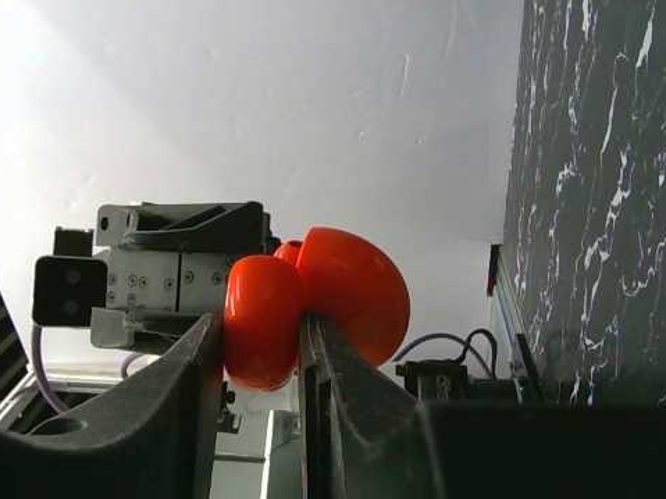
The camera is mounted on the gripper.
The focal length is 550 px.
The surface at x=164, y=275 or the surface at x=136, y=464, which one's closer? surface at x=136, y=464
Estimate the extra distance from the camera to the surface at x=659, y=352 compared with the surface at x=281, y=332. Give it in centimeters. 18.1
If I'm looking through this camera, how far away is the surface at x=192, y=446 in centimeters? 8.6
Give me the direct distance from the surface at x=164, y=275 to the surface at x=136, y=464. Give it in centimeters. 24.2
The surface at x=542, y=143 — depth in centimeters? 58.2
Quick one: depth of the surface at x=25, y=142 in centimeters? 87.7
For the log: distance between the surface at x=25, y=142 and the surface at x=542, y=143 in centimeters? 79.0
